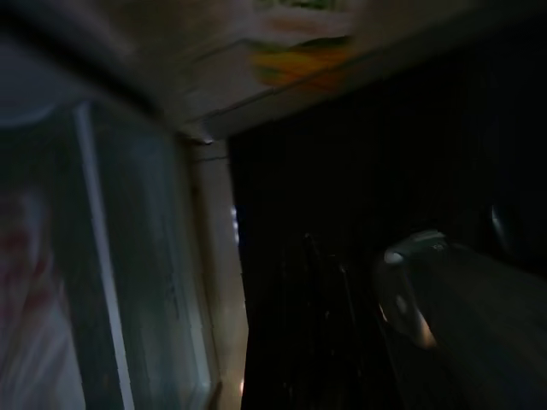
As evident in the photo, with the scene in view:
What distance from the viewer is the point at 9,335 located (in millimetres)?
312

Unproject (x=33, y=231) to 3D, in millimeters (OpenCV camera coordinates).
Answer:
(-244, 29, 347)

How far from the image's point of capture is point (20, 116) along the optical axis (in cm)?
33.5

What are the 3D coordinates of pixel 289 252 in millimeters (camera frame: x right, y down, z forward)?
(3, 13, 94)

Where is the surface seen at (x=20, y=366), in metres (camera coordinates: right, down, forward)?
(-0.236, 0.150, 0.318)

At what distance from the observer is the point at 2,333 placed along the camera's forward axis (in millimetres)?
307

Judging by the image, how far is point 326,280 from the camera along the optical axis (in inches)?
3.28

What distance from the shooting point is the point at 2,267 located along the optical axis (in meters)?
0.313

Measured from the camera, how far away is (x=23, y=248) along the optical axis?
33.3cm

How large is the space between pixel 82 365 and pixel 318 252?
391 millimetres

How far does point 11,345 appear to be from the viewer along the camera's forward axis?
1.026 ft

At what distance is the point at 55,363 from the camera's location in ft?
1.140

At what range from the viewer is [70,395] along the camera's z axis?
1.175 feet
